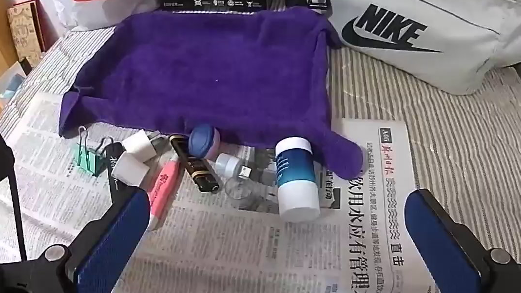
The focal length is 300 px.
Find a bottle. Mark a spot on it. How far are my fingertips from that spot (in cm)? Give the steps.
Where the fingertips would meet: at (280, 186), depth ≈ 12.9 cm
Bottle: at (297, 186), depth ≈ 25.3 cm
Forward = object depth - fingertip depth = 25.3 - 12.9 = 12.4 cm
Right of the fingertips ≈ 1.5 cm
Down from the fingertips ≈ 3.5 cm
Total distance = sqrt(forward^2 + right^2 + down^2) = sqrt(12.4^2 + 1.5^2 + 3.5^2) = 13.0 cm
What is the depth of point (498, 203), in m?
0.260
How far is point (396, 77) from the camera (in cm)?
40.7
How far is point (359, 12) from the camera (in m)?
0.385
